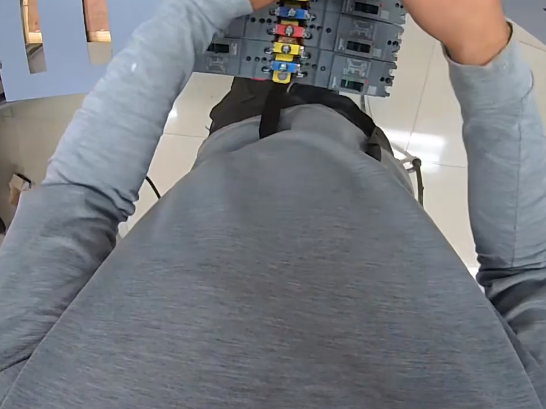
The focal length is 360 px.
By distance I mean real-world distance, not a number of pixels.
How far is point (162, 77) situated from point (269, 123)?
19.6cm

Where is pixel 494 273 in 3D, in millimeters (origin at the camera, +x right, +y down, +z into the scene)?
(189, 67, 261)

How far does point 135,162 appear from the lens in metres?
0.287

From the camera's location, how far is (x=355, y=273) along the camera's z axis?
22.2 cm

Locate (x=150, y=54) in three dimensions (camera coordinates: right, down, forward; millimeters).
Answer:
(-96, -111, 242)

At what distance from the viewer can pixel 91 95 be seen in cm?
25.8

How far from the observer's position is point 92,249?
0.234 meters

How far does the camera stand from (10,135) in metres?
1.186

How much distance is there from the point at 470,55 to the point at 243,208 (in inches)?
7.31

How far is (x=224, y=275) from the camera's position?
7.82 inches

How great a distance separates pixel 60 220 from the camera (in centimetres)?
22.6

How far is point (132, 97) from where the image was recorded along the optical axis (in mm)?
254

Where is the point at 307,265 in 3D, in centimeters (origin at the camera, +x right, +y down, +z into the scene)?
(2.1, 3.9, 22.2)

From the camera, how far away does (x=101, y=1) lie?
46.6 centimetres
